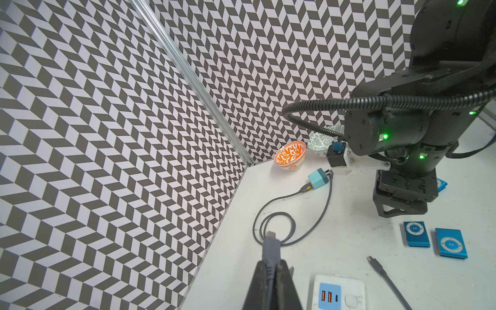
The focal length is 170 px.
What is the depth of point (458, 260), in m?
0.249
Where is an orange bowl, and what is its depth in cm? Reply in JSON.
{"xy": [286, 152], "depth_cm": 63.5}
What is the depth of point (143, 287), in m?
0.403
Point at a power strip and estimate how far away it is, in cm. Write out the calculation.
Pixel: (338, 291)
Edges: (313, 292), (364, 292)
Size in pixels = 364 - 313 = 51 px
Physical size ≈ 8.0 cm
Distance from the camera = focal length * physical size / size in pixels = 170 * 8.0 / 51 = 26.7 cm
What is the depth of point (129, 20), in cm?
49.9
